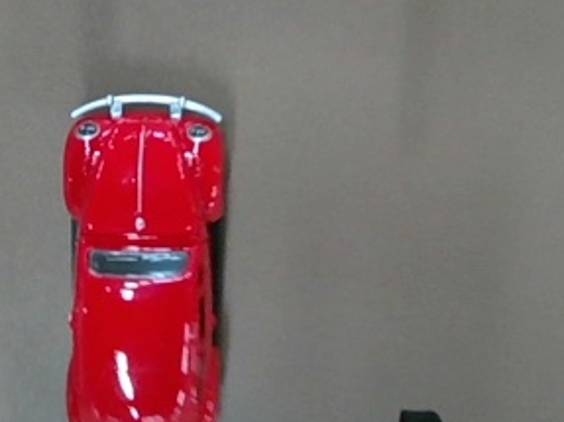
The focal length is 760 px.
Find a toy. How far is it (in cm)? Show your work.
Position in the image: (144, 154)
Edges: (75, 284), (213, 284)
Span in the image = 213 - 75 = 138 px
Physical span ≈ 3.8 cm
Distance = focal length * physical span / span in the image = 760 * 3.8 / 138 = 20.9 cm
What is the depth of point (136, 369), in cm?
20.8
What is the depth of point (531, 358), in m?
0.243
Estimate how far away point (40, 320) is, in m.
0.237
